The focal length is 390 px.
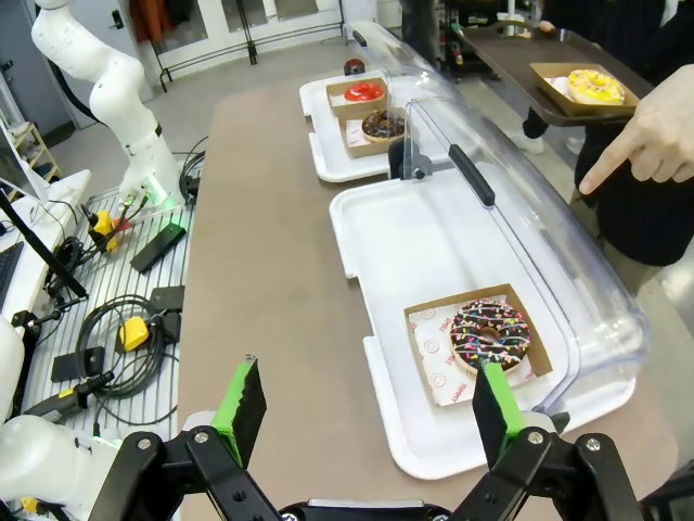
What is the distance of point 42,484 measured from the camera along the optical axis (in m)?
0.309

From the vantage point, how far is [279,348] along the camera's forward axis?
0.498m

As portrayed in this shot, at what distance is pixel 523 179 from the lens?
0.373 m

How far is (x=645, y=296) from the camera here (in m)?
1.347

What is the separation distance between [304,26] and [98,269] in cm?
388.0

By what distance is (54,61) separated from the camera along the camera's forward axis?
2.069 feet

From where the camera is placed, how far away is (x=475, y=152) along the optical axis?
0.400 metres

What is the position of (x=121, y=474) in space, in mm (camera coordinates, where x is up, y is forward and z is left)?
(-50, 76, 55)

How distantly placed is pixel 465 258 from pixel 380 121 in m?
0.386

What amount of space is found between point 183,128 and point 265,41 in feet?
5.482

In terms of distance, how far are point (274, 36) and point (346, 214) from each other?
4.007 m

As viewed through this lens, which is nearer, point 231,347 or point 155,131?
point 231,347

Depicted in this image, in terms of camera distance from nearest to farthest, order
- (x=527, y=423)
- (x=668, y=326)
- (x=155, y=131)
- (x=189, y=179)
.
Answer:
(x=527, y=423) < (x=155, y=131) < (x=189, y=179) < (x=668, y=326)

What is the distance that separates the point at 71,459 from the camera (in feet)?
1.225

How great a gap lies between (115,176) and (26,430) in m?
2.813

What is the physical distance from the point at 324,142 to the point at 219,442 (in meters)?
0.752

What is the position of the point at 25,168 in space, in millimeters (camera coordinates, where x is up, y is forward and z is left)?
(268, 762, 854)

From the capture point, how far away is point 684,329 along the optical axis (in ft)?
3.945

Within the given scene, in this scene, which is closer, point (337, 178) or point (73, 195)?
point (337, 178)

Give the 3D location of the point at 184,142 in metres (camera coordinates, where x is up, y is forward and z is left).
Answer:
(0.951, 2.663, 1.219)

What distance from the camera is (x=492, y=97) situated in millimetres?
2556

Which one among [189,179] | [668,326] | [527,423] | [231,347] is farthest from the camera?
[668,326]
